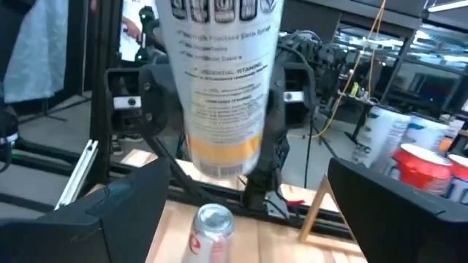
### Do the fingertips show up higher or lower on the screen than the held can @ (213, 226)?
The fingertips are higher in the shot.

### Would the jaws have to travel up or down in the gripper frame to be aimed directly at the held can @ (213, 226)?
Go down.

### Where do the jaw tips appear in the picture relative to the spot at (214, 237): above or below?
In the picture, the jaw tips are above the spot at (214, 237).

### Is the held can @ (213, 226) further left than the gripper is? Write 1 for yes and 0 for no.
1

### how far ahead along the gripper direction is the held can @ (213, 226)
Still 17.0 cm.

